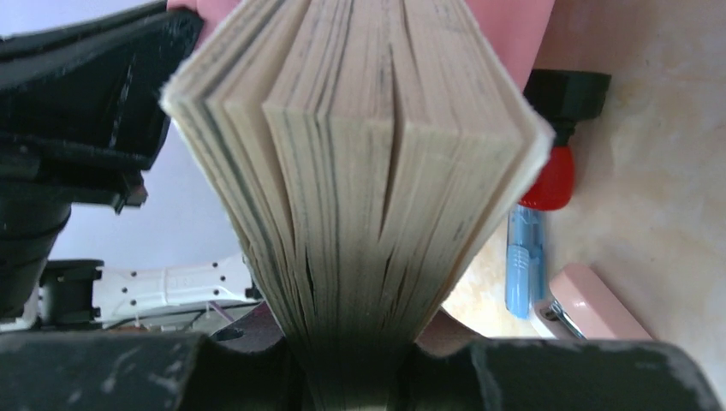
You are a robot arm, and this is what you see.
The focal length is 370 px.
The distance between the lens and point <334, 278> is 0.062 meters.
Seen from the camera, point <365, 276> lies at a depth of 0.062 meters.
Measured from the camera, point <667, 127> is 0.169 meters away.
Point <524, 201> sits 0.213 meters from the camera.
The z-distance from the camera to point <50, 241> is 0.206 meters.
